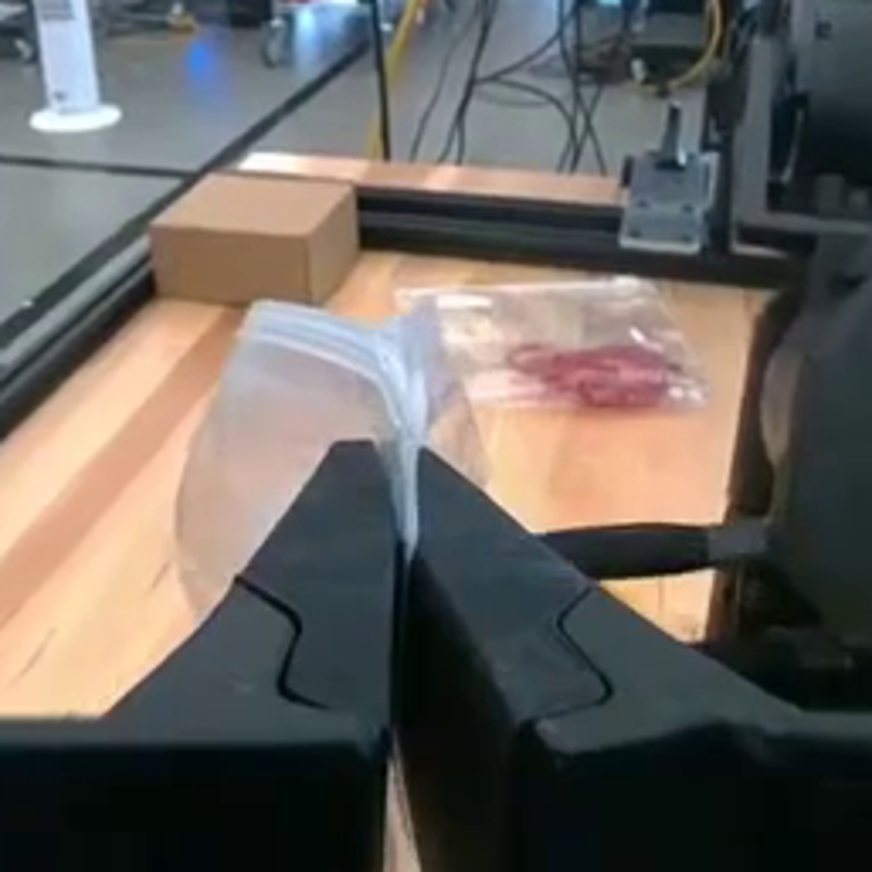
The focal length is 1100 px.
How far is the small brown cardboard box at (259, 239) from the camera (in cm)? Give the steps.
Actual size ≈ 13.8 cm
Edges: (150, 239), (357, 239)
Apparent size = 357 − 150 = 207 px
Distance from the camera = focal length × actual size / apparent size = 1100 × 13.8 / 207 = 73.3 cm
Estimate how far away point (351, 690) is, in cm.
6.1
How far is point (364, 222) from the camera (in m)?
0.772
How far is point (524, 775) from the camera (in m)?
0.060
